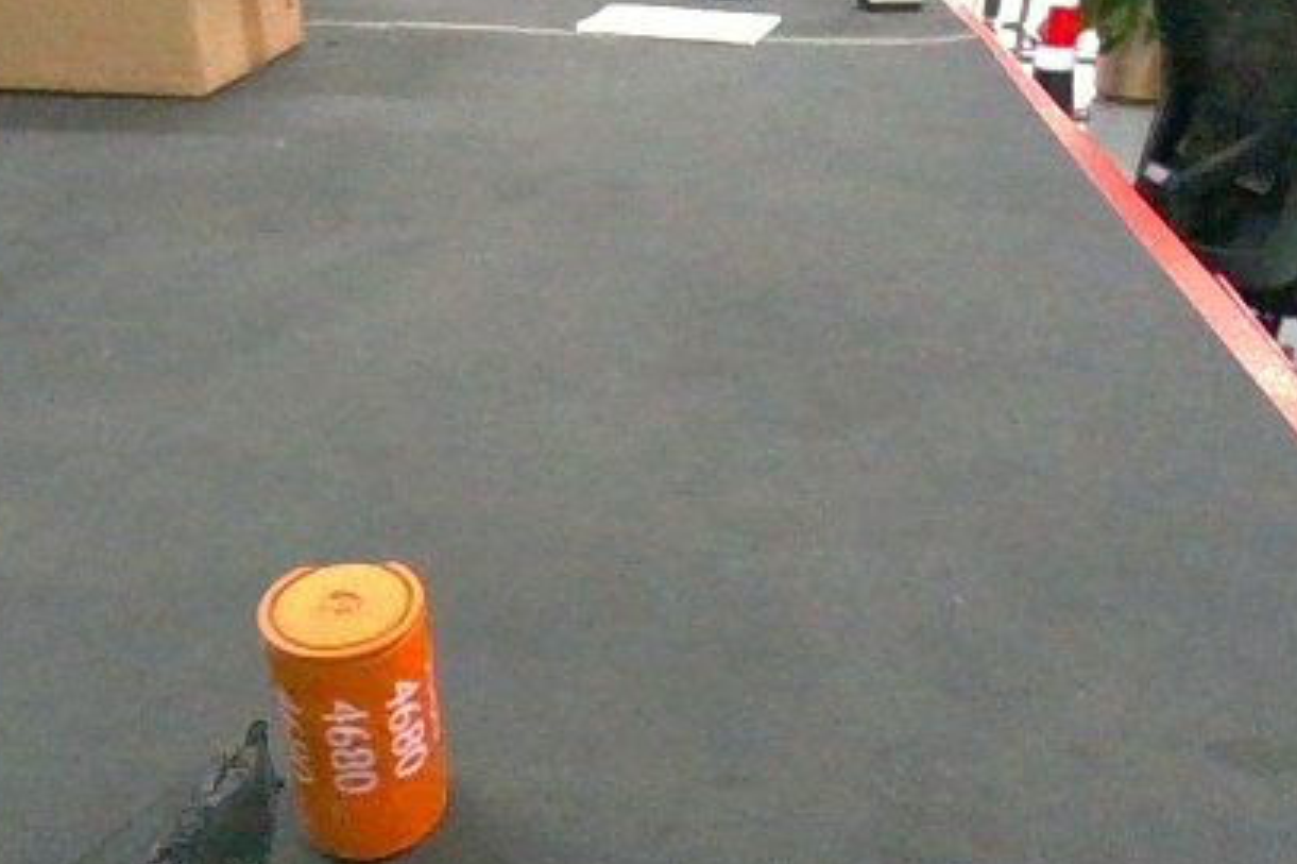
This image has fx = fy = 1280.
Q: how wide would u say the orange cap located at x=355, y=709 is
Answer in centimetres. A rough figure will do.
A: 4 cm, roughly.
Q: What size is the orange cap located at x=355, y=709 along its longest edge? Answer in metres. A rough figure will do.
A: Probably 0.09 m.
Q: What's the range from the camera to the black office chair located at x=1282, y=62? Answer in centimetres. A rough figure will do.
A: Roughly 180 cm from the viewpoint.
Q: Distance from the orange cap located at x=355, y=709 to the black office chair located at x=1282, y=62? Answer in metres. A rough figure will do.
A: Approximately 1.88 m.
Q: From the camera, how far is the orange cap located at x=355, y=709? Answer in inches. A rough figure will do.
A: Roughly 14 in.
